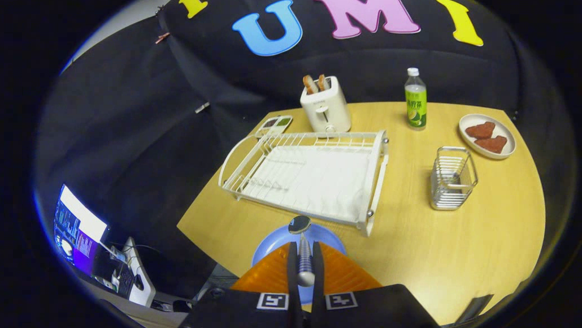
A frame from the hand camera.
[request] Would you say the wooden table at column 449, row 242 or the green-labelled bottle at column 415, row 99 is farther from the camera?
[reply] the green-labelled bottle
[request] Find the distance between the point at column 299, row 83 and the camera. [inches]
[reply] 31.4 inches
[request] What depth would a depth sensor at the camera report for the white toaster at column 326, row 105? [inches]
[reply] 19.5 inches
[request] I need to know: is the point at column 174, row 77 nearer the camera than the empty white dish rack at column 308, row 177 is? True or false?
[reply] false
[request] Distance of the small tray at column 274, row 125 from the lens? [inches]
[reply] 31.0 inches
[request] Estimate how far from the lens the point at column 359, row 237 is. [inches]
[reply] 12.3 inches
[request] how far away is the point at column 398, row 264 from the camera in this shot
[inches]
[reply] 9.3 inches
